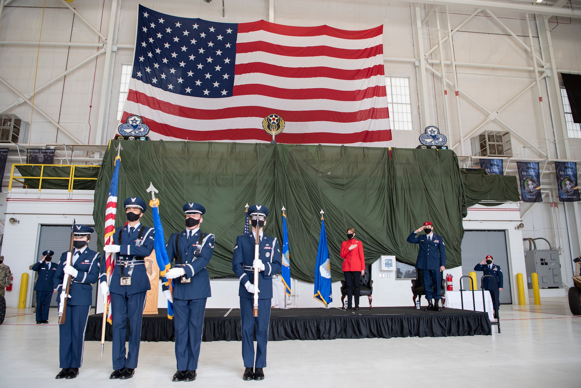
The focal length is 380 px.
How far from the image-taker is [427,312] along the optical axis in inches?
262

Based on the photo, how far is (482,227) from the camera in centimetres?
1188

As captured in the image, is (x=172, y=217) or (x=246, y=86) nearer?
(x=172, y=217)

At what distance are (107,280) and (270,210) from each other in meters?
5.69

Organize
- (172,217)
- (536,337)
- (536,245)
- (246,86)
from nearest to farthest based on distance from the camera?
(536,337) < (172,217) < (246,86) < (536,245)

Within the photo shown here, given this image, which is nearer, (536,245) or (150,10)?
(150,10)

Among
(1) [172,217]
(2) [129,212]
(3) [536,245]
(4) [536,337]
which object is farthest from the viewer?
(3) [536,245]

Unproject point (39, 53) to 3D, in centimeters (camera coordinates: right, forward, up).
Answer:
(-915, 1389, 510)

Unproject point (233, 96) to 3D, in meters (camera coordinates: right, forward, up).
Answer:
(-1.77, 11.98, 3.06)

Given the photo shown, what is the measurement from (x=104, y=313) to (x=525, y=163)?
15182 millimetres

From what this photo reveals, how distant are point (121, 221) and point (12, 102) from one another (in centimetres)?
834

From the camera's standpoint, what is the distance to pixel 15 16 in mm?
14148

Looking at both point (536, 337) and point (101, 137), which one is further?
point (101, 137)

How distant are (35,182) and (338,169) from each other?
868 centimetres

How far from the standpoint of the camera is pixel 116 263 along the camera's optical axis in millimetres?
3941

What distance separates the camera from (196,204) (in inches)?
157

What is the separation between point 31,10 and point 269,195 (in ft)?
40.5

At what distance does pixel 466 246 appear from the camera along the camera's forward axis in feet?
39.2

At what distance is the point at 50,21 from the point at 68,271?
14.2 m

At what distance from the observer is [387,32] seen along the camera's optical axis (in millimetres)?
15359

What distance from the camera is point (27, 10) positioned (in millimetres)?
14234

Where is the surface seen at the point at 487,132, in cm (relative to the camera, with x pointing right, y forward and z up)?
(727, 1410, 227)

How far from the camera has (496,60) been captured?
15891mm
